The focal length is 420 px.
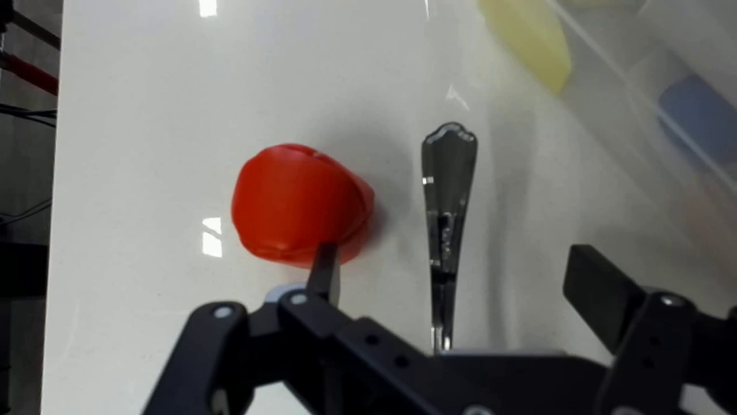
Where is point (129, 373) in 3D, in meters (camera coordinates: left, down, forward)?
(0.124, 0.084, 0.217)

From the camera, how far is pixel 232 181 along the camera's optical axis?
0.224 metres

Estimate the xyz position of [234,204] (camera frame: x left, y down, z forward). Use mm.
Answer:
(58, -2, 179)

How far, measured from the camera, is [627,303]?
0.123 m

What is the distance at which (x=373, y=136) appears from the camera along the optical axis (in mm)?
215

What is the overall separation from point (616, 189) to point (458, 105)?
82 millimetres

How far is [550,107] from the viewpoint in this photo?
201 millimetres

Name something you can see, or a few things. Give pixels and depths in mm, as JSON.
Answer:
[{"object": "metal utensil handle", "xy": [449, 172], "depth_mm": 159}]

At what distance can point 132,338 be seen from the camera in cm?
22.0

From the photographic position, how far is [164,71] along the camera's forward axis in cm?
24.2

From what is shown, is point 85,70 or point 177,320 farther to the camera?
point 85,70

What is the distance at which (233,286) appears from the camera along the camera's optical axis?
0.704 ft

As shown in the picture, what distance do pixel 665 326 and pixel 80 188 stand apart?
0.901 feet

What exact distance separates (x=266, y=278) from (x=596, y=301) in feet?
0.480

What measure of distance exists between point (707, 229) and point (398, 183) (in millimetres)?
135

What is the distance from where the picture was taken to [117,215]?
9.15 inches

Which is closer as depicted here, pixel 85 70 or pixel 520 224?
pixel 520 224

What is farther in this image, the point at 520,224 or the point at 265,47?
the point at 265,47
